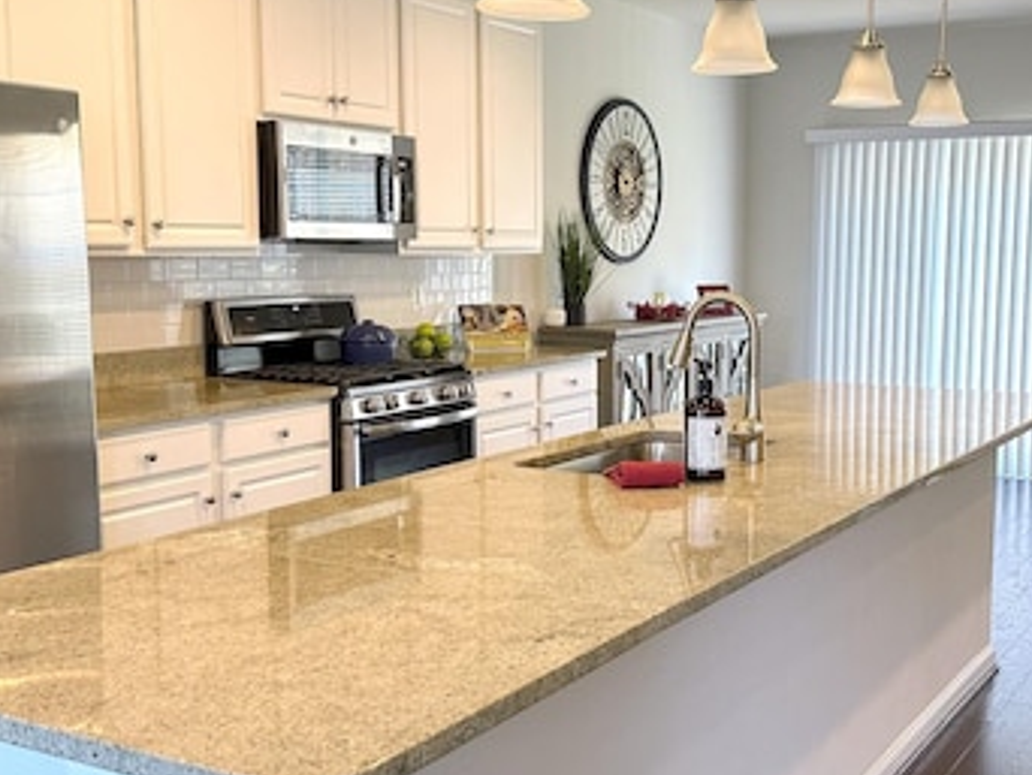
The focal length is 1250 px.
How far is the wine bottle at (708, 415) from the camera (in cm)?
261.5
